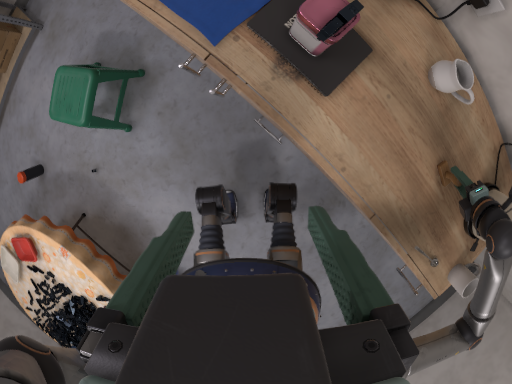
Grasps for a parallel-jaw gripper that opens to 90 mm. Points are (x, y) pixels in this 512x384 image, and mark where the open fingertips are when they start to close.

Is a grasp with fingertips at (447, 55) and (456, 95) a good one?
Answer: Yes

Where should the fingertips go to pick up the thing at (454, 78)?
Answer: [[450, 55], [457, 95]]

